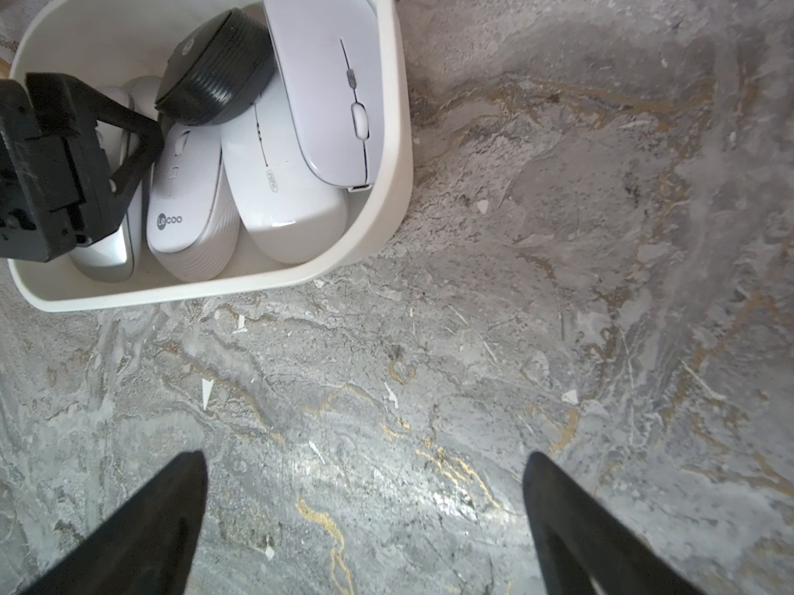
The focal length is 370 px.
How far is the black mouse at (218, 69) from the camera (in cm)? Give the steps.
True span ~ 6.1 cm
Edges: (179, 122), (255, 22)
Span in the image = sqrt((255 - 179)**2 + (122 - 22)**2) = 126 px
Distance = focal length * true span / span in the image = 370 * 6.1 / 126 = 17.9 cm
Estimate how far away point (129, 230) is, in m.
0.225
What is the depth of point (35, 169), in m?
0.146
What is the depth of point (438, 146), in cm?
18.7
